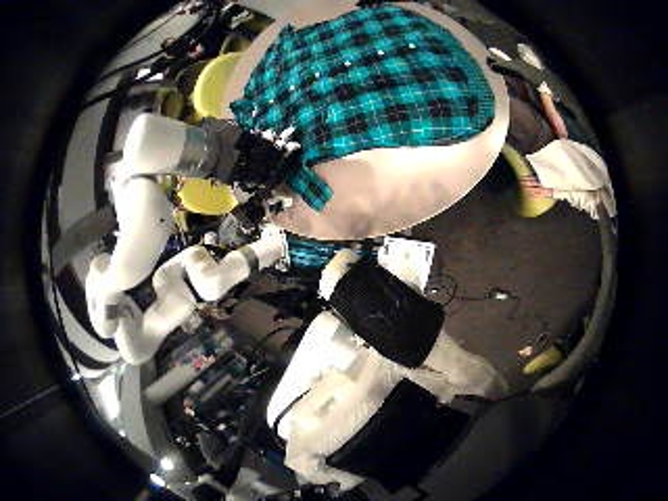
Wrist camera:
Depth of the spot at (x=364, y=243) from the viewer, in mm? Approximately 436 mm.
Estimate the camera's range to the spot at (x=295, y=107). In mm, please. 308 mm.
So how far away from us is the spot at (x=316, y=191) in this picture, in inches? About 14.3 in.
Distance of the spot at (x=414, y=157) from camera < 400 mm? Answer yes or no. yes
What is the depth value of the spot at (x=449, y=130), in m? The camera is 0.196 m from the spot at (x=449, y=130).
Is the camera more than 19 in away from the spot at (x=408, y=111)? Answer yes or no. no
